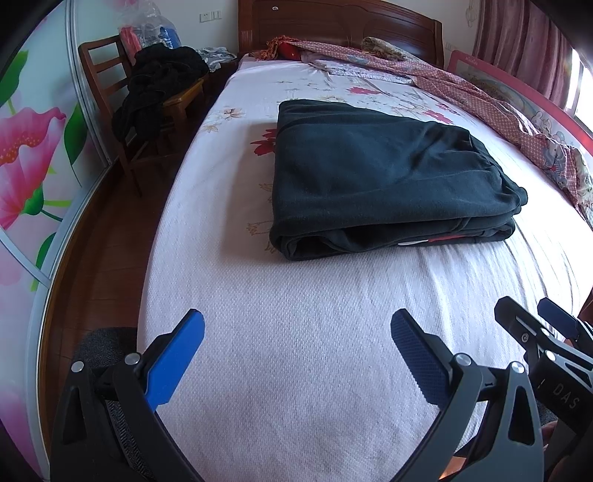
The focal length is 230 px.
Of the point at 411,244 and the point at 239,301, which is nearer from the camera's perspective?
the point at 239,301

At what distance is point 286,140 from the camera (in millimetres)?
211

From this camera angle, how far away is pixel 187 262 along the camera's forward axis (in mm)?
169

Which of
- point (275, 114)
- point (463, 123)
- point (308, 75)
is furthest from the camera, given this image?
point (308, 75)

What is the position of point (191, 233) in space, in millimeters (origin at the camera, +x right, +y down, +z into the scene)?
(-91, -13, 186)

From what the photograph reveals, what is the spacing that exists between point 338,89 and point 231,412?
0.699 metres

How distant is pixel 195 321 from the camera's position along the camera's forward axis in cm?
10.0

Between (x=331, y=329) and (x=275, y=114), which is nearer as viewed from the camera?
(x=331, y=329)

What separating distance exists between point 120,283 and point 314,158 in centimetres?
90.8

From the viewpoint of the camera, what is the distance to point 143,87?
54.0 cm

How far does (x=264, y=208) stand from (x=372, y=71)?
3.432ft

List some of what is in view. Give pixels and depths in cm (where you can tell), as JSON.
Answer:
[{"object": "flowered wardrobe door", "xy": [26, 148]}, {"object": "pink patterned quilt", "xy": [500, 108]}, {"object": "bed", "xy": [296, 333], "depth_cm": 14.1}, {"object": "wooden headboard", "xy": [333, 29]}, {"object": "wooden chair", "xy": [111, 92]}]

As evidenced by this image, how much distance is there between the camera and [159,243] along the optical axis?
17.9cm

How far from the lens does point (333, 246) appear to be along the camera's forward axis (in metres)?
0.157

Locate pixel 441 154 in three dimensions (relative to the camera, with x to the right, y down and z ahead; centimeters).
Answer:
(16.8, -10.8, 20.8)

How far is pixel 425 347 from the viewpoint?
0.073 m

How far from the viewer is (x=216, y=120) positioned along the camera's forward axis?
1.127ft

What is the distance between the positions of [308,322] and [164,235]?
14.6cm
